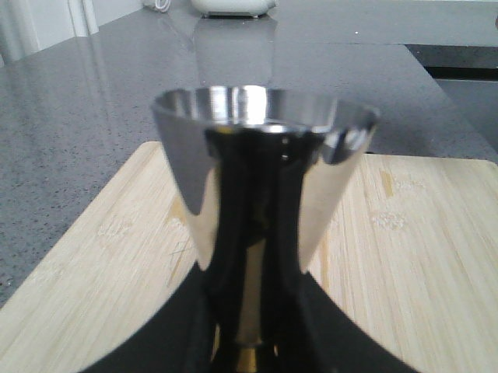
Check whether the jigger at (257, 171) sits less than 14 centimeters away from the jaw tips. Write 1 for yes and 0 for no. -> 1
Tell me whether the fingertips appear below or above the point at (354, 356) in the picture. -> above
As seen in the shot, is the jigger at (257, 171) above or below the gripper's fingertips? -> above
